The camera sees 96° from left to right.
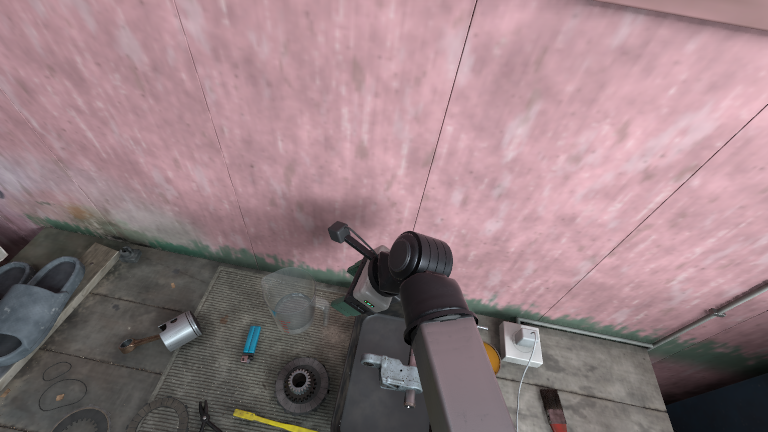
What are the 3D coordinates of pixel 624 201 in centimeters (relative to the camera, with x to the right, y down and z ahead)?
(36.7, -2.2, 53.4)

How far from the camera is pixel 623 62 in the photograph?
38.9cm

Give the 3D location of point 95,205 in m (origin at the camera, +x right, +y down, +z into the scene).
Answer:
(-0.650, -0.024, 0.788)

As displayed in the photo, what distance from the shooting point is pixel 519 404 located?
0.735m

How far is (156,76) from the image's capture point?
1.654 ft

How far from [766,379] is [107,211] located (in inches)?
61.72

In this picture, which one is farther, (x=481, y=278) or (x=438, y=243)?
(x=481, y=278)

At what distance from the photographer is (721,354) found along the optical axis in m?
0.826

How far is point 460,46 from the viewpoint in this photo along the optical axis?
405 millimetres

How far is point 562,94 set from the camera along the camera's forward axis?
1.401ft

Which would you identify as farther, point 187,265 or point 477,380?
point 187,265

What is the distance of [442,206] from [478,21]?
29.8 cm

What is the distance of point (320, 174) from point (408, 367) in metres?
0.423

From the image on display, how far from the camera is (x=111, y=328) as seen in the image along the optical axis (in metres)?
0.747

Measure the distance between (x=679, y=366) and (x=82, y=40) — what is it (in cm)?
140.1

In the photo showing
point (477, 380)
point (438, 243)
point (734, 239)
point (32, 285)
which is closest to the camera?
point (477, 380)

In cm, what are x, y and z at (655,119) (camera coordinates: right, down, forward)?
(33.4, -11.9, 43.1)

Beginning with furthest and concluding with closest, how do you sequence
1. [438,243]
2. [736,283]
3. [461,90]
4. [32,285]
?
[32,285]
[736,283]
[438,243]
[461,90]

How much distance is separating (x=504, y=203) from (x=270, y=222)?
1.511ft

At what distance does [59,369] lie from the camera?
2.255ft

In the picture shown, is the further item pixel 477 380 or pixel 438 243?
pixel 438 243

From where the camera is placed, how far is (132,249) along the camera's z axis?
2.798 feet

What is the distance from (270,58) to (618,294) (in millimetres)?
770
